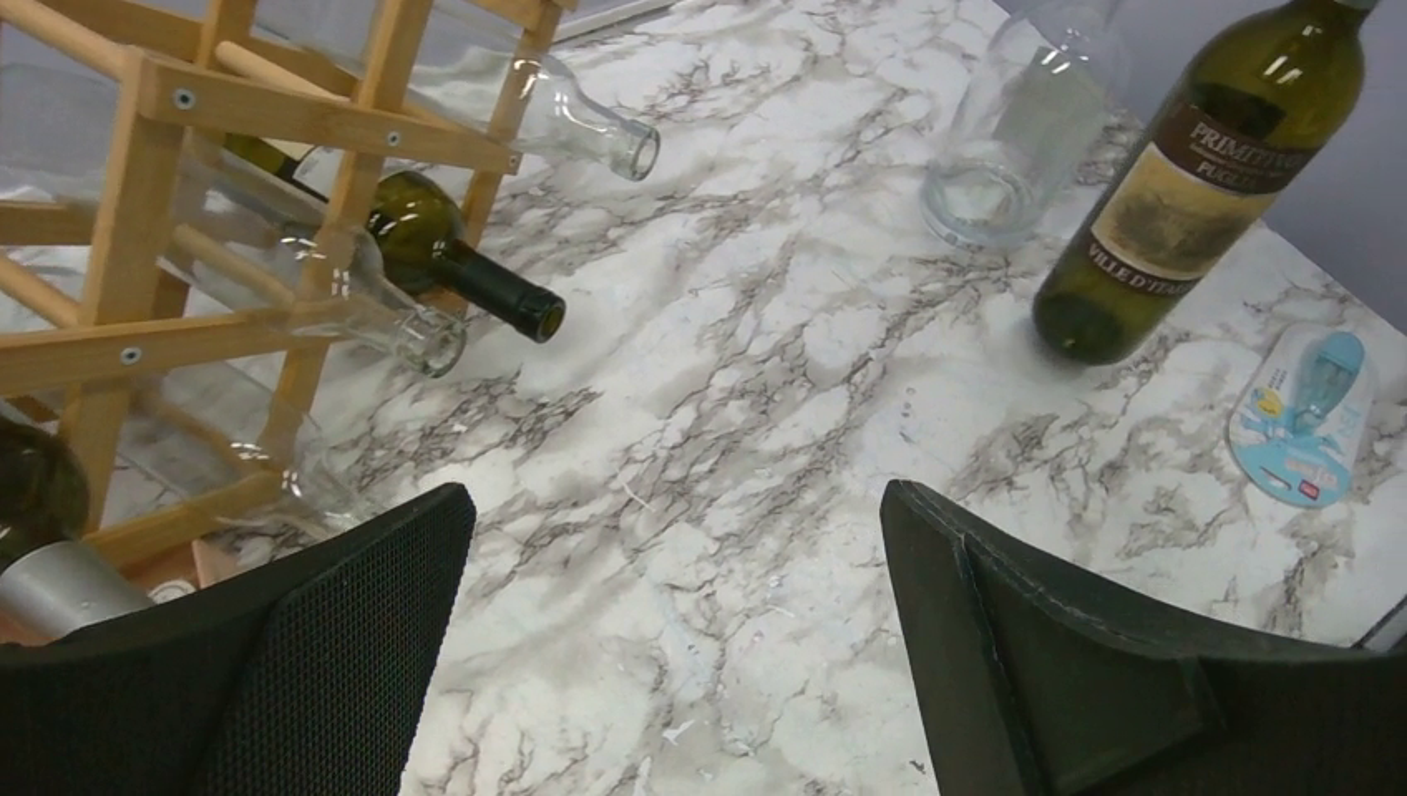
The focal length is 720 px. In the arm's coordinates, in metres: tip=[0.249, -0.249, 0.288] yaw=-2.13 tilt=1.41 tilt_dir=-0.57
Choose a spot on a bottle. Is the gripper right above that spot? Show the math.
Bottle: at (1263, 98)
Where the gripper would land: (651, 703)
Error right in the picture ≈ 0.271 m
Error up in the picture ≈ 0.230 m
Picture right, in the arm's axes = (cos(yaw), sin(yaw)) = (cos(-2.13), sin(-2.13)) = (-0.531, -0.848)
Picture up, in the arm's axes = (-sin(yaw), cos(yaw)) = (0.848, -0.531)
Move = error right * picture right + error up * picture up = 0.271 * (-0.531, -0.848) + 0.230 * (0.848, -0.531) = (0.051, -0.352) m
New position = tip + move = (0.249, -0.249) + (0.051, -0.352) = (0.300, -0.601) m
Length of the move = sqrt(0.051^2 + (-0.352)^2) = 0.356 m
Lined up (within 0.02 m)? 0.356 >= 0.02, so no
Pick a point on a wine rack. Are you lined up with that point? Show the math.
Wine rack: at (213, 82)
Where the gripper would land: (651, 703)
Error right in the picture ≈ -0.172 m
Error up in the picture ≈ 0.178 m
Picture right, in the arm's axes = (cos(yaw), sin(yaw)) = (cos(-2.13), sin(-2.13)) = (-0.531, -0.848)
Picture up, in the arm's axes = (-sin(yaw), cos(yaw)) = (0.848, -0.531)
Move = error right * picture right + error up * picture up = -0.172 * (-0.531, -0.848) + 0.178 * (0.848, -0.531) = (0.242, 0.051) m
New position = tip + move = (0.249, -0.249) + (0.242, 0.051) = (0.491, -0.198) m
Length of the move = sqrt(0.242^2 + 0.051^2) = 0.247 m
Lined up (within 0.02 m)? 0.247 >= 0.02, so no
